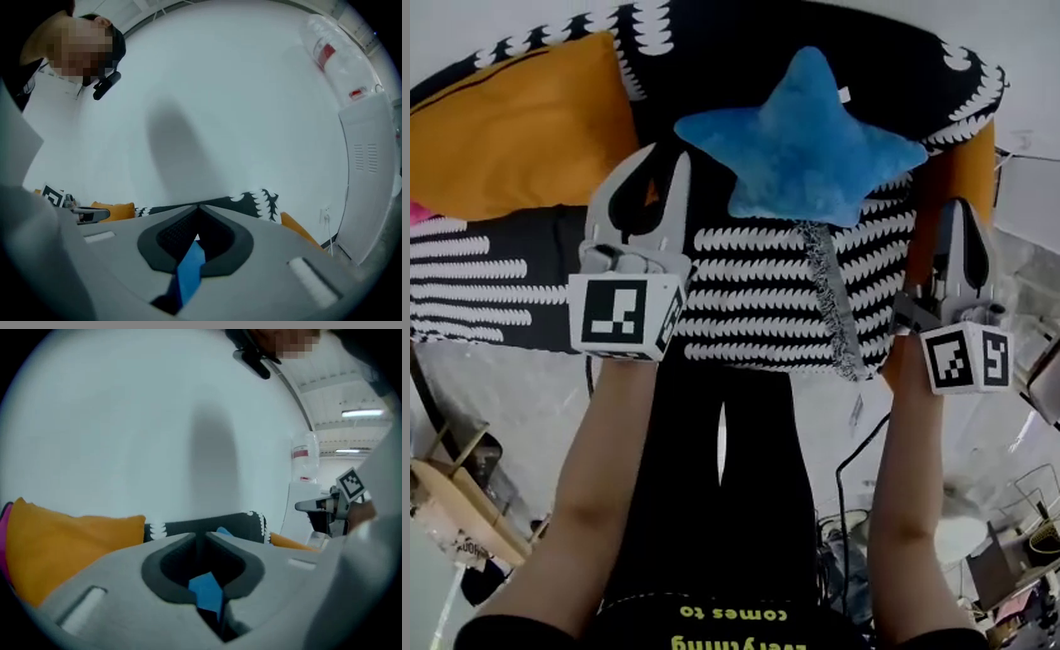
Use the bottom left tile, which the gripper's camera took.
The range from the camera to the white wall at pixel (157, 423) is 24.3 centimetres.
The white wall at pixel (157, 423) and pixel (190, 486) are 23.0 centimetres apart.
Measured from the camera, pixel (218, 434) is 33.5 centimetres away.
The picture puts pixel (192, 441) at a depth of 29.7 centimetres.
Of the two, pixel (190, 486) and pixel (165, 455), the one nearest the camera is pixel (165, 455).
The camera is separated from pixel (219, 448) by 34.4 centimetres.
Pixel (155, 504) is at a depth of 27.0 centimetres.
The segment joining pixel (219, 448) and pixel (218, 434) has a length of 5.6 centimetres.
